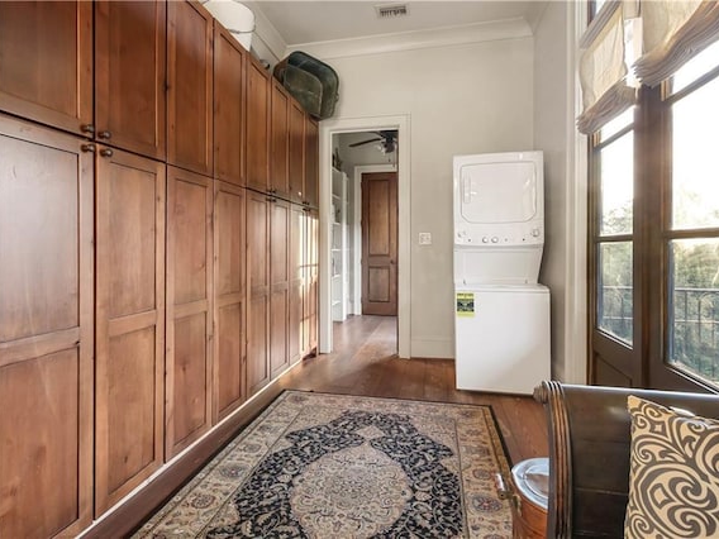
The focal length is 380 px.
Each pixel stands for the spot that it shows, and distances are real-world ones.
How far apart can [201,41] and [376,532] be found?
7.85 ft

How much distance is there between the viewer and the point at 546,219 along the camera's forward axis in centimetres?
304

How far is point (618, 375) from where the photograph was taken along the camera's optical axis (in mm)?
2020

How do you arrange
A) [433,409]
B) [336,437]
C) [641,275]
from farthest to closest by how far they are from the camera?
[433,409] > [336,437] > [641,275]

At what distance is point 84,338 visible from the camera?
1313 mm

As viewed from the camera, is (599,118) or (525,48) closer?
(599,118)

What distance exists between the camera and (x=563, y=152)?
261 centimetres

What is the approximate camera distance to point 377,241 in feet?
20.6

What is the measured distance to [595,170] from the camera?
2.37m

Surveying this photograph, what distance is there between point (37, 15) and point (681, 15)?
6.58ft

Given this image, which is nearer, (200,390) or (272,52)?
(200,390)

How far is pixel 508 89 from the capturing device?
3.43 m

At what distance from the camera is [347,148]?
6.02 m

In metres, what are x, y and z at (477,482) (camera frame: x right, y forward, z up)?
(0.52, 1.66, -0.94)

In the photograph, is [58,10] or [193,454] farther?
[193,454]

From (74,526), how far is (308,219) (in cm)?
264

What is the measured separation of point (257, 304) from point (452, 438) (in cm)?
148

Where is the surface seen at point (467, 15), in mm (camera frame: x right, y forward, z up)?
(935, 3245, 2188)

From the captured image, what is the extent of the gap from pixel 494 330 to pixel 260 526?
6.33 ft

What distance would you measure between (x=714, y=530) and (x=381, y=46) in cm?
396

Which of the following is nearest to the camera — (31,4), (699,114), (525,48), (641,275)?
(31,4)

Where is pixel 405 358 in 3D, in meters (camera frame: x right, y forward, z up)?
(0.44, 3.61, -0.86)

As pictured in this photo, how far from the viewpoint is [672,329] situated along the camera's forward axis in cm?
158
